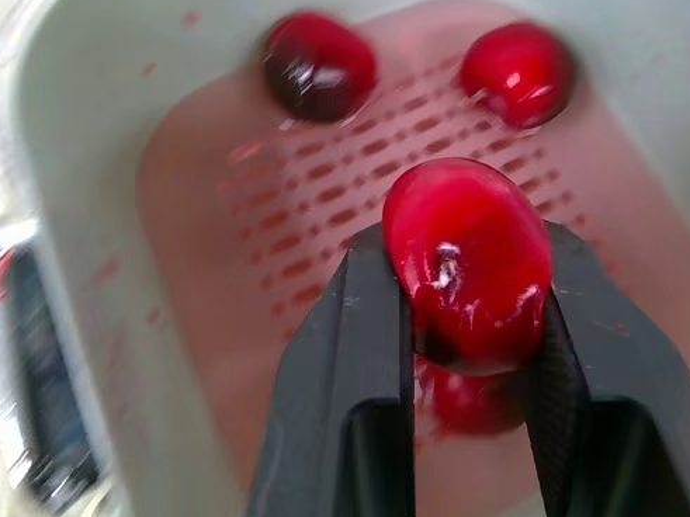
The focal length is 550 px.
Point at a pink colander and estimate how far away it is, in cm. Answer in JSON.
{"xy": [238, 214], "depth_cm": 15.4}
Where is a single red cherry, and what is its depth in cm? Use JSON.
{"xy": [468, 249], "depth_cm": 7.0}
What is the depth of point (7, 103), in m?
0.102
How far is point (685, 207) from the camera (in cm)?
15.7
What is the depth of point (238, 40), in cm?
14.7
